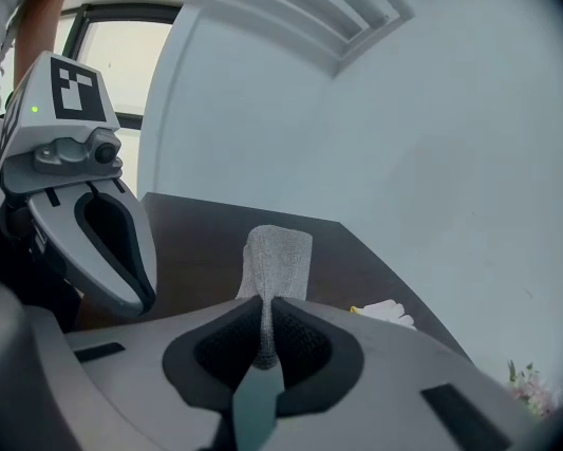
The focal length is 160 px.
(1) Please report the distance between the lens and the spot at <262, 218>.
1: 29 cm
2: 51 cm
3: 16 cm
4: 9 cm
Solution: 2
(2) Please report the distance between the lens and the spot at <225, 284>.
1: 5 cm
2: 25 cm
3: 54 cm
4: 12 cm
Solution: 2
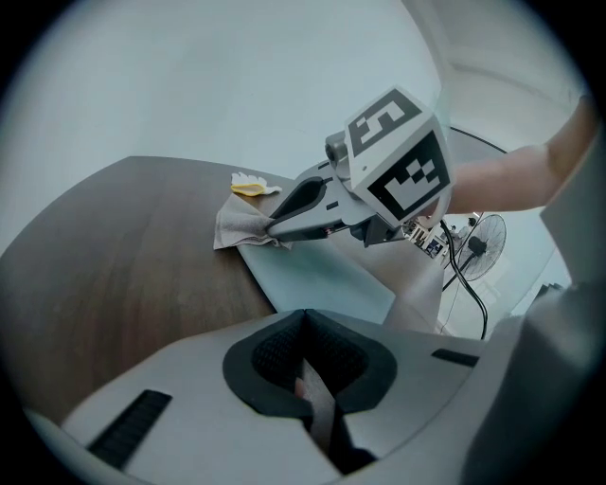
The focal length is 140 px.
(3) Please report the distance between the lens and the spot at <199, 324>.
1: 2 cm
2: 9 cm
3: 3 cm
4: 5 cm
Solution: 2
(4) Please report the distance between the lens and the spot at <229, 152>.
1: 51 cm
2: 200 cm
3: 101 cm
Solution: 1
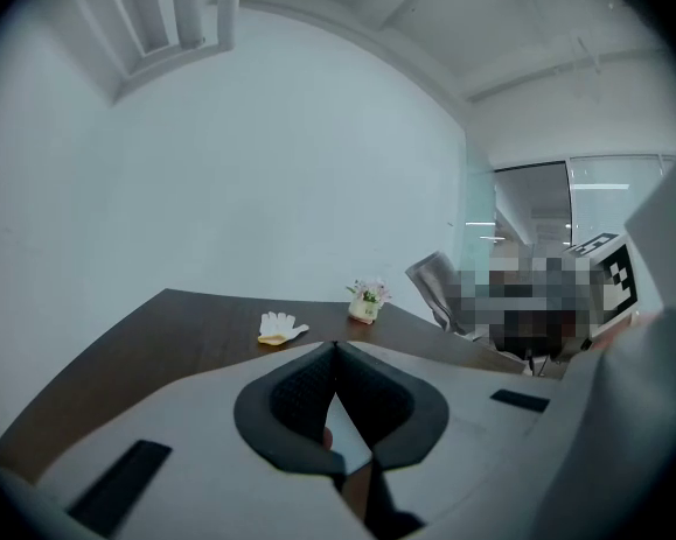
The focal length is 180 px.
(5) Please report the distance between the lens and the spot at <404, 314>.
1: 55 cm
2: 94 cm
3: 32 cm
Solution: 2
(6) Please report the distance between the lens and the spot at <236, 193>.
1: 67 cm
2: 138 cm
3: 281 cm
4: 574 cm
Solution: 1
